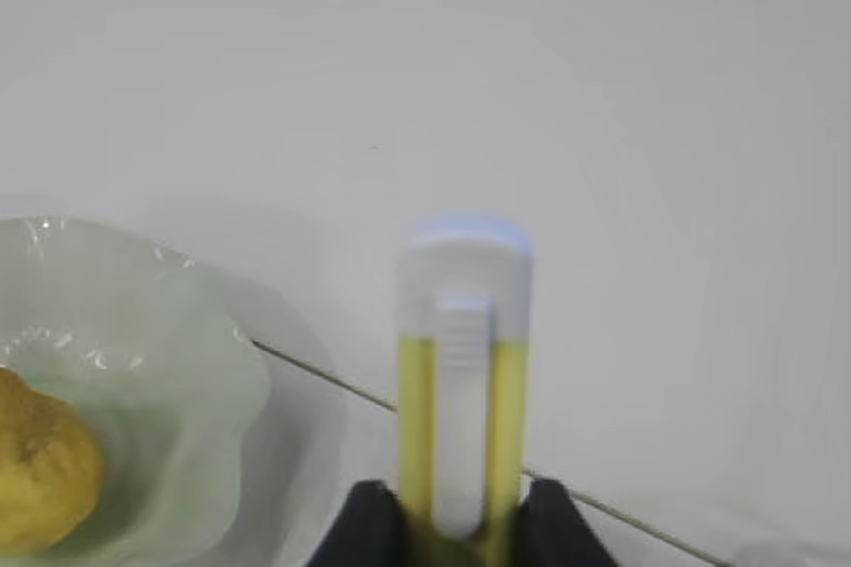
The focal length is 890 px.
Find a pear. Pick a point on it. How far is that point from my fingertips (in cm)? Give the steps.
Where the fingertips would meet: pixel (451, 505), depth ≈ 12.1 cm
Pear: pixel (22, 464), depth ≈ 37.4 cm
Ahead = object depth - fingertip depth = 37.4 - 12.1 = 25.3 cm
Right of the fingertips ≈ -18.1 cm
Down from the fingertips ≈ 3.5 cm
Distance = sqrt(ahead^2 + right^2 + down^2) = sqrt(25.3^2 + (-18.1)^2 + 3.5^2) = 31.3 cm
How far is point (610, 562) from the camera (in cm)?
9.4
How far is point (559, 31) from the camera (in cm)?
69.1
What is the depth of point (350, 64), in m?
0.633
